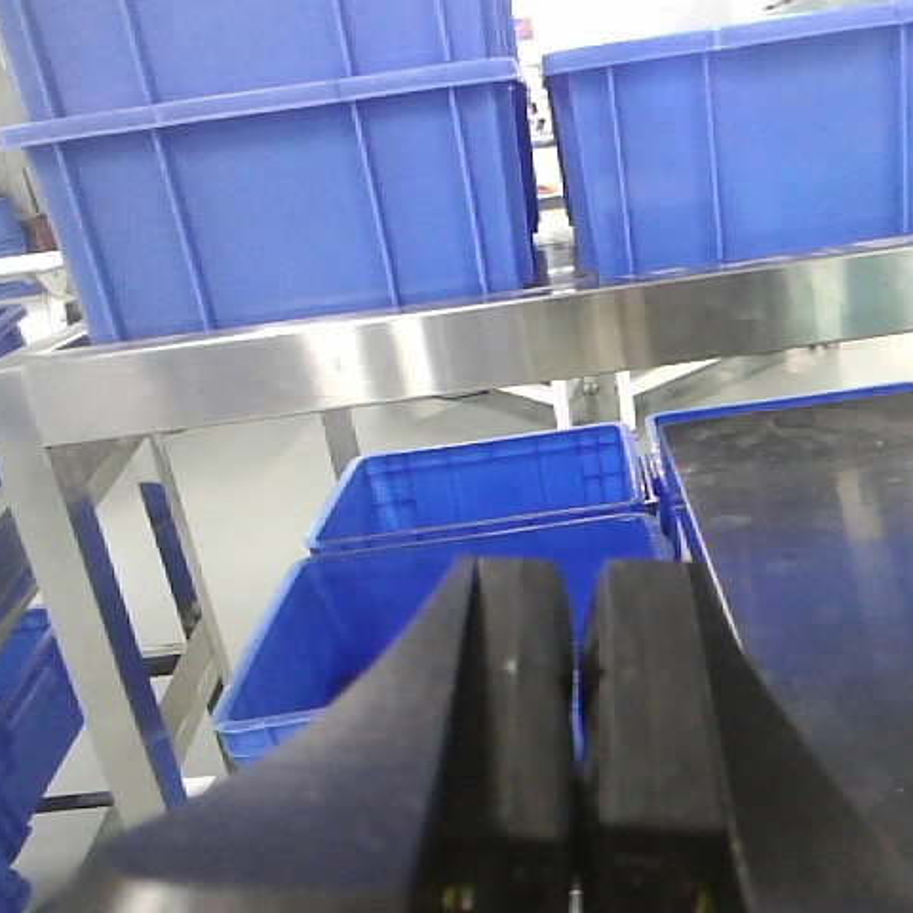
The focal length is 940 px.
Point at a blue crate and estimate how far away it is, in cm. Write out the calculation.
Location: (368, 191)
Edges: (57, 236), (522, 173)
Size in pixels = √((522 − 57)² + (236 − 173)²) = 469 px
Actual size ≈ 32.4 cm
Distance = focal length × actual size / size in pixels = 940 × 32.4 / 469 = 64.9 cm
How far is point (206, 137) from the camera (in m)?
0.634
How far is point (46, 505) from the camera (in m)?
0.667
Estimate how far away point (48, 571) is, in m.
0.682
